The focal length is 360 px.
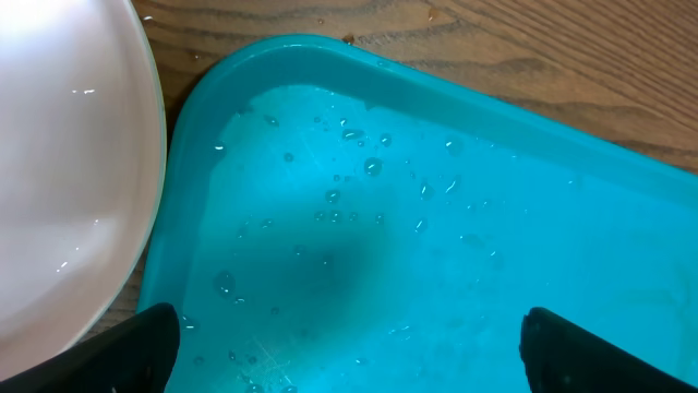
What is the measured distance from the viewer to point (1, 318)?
120 mm

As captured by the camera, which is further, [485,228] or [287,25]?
[485,228]

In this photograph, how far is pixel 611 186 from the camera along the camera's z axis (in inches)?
8.44

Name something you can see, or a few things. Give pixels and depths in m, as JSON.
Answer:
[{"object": "wet tray", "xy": [436, 90], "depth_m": 0.156}, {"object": "white plate", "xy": [65, 164], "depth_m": 0.119}]

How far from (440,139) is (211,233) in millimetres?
111

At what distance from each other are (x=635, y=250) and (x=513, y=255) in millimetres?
104

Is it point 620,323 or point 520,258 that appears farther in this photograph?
point 620,323

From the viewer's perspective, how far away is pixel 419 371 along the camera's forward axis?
18.8 cm

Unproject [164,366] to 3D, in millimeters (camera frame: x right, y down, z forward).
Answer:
(-47, 43, 88)

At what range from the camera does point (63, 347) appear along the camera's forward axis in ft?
0.38

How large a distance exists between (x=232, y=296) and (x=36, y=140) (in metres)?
0.09

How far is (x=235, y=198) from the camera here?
0.472ft

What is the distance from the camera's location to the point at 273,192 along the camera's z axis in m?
0.15

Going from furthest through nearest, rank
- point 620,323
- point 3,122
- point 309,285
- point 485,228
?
point 620,323 → point 485,228 → point 309,285 → point 3,122

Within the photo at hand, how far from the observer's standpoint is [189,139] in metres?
0.13

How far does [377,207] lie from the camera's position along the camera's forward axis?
16.5 cm

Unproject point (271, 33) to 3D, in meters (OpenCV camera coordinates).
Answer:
(-0.032, -0.064, 0.138)
